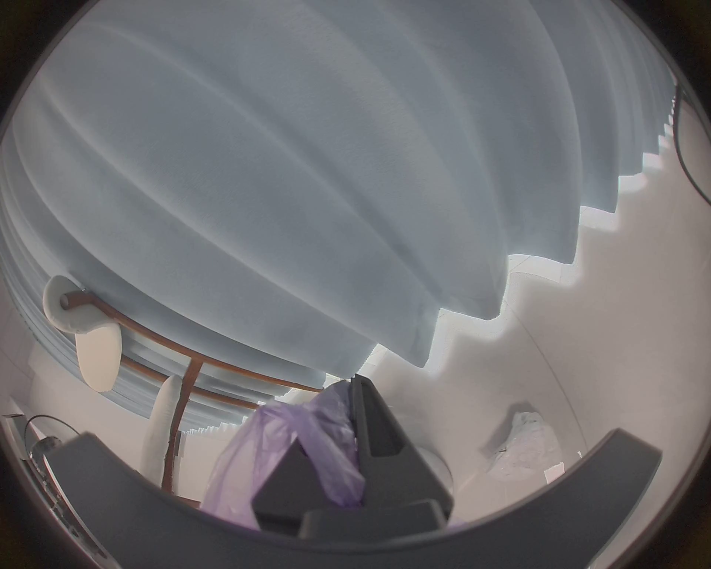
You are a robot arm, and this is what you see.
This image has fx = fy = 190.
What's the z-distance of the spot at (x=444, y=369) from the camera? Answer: Approximately 0.364 m
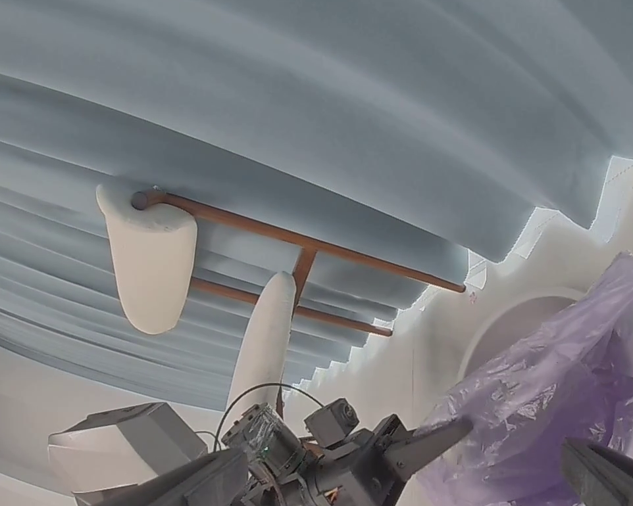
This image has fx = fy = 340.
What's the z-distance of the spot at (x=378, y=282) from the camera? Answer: Approximately 0.862 m
